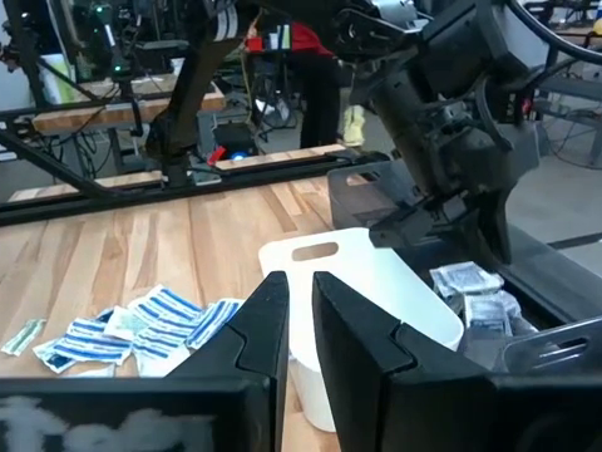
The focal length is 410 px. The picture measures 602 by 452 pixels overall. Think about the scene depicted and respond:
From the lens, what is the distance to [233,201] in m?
0.759

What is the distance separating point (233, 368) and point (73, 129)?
1.880m

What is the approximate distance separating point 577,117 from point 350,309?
3.787m

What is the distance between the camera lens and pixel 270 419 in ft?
0.199

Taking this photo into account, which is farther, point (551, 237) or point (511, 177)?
point (551, 237)

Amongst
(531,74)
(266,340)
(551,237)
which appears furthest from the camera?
(551,237)

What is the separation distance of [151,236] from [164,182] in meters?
0.178

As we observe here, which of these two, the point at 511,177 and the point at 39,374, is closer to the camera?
the point at 511,177

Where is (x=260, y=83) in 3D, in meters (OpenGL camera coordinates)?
(-0.429, 1.478, -4.211)

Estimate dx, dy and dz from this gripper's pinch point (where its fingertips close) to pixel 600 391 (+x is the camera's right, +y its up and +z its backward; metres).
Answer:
(0.023, 0.004, 0.073)

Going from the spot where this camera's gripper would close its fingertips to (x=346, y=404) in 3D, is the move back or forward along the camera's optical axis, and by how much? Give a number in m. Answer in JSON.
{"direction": "back", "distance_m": 0.030}

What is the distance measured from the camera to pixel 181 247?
613mm

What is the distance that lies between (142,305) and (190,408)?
19.56 inches

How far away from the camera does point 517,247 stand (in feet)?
1.537

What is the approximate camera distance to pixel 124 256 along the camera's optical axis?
596 mm

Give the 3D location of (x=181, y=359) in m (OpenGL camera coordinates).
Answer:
(-0.122, -0.135, -0.405)

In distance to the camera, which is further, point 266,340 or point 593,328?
point 593,328

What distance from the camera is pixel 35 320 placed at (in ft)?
1.538

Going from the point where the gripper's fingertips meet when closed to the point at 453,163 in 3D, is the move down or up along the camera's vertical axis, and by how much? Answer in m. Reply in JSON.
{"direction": "up", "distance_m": 0.070}

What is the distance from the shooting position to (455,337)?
1.039ft

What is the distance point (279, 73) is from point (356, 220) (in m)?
3.998

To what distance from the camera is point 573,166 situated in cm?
308.3

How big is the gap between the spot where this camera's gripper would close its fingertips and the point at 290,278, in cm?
35.7

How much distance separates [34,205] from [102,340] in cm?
46.0

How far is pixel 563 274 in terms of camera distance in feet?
1.371

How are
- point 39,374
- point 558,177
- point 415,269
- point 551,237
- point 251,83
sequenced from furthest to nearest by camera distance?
point 251,83
point 558,177
point 551,237
point 415,269
point 39,374

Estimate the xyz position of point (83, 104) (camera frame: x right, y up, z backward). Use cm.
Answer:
(-93.4, 52.0, -167.5)
